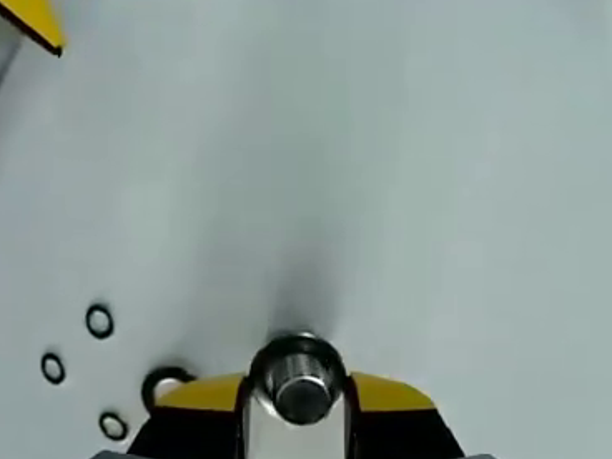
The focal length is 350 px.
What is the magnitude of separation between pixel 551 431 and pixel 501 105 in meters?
0.212

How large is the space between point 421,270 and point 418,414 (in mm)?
99

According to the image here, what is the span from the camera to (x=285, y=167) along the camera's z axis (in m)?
0.171

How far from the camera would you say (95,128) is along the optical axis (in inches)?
6.62

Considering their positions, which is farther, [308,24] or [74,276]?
[308,24]

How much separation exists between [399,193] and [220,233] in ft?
0.297

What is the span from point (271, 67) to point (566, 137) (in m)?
0.198

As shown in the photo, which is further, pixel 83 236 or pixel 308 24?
pixel 308 24

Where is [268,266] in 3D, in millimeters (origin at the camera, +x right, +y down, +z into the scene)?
(-17, 18, 164)

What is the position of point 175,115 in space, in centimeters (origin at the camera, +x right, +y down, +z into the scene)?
(-6.9, -6.1, 17.1)

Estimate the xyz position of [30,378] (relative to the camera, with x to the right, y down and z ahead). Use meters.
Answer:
(-0.159, 0.089, 0.146)

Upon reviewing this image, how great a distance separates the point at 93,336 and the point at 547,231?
0.857ft

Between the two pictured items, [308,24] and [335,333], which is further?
[308,24]

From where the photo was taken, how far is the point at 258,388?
121mm

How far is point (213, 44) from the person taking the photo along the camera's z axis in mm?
179

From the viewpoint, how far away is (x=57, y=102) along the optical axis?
169mm

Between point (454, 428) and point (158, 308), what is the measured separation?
0.552 feet

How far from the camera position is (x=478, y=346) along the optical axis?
16.5 centimetres

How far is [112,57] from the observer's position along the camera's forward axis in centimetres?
17.5

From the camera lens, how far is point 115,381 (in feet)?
0.496

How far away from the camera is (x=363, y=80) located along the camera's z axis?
0.180 meters
